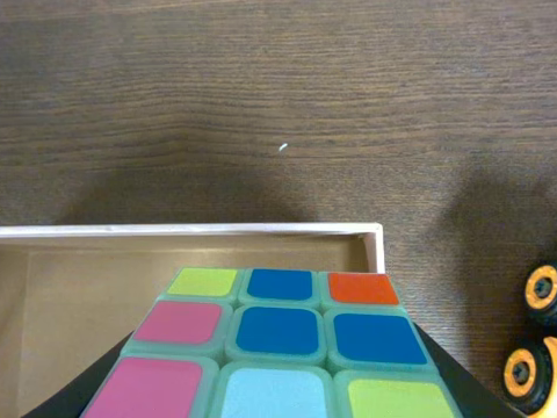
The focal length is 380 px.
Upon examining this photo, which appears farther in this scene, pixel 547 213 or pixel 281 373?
pixel 547 213

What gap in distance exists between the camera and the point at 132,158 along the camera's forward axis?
0.23m

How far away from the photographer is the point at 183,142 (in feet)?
0.74

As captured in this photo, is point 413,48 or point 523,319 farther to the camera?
point 413,48

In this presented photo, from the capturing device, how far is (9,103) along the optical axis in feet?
0.77

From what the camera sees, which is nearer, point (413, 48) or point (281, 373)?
point (281, 373)

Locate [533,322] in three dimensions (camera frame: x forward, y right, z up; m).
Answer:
(0.205, 0.135, -0.060)

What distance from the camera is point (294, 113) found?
0.23 metres

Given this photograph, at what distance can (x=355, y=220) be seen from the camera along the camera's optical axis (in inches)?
8.48

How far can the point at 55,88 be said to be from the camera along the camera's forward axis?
9.30 inches

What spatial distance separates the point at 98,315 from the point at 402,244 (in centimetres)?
17.8

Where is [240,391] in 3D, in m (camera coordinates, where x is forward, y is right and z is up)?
(0.060, -0.006, -0.029)

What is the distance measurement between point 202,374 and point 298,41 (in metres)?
0.22

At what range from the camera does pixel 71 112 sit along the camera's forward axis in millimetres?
232

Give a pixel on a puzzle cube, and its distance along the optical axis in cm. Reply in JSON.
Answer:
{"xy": [281, 341], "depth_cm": 7.2}

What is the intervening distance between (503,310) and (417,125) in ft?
0.36

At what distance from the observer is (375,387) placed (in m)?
0.06

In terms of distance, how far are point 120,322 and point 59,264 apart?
2.01 inches
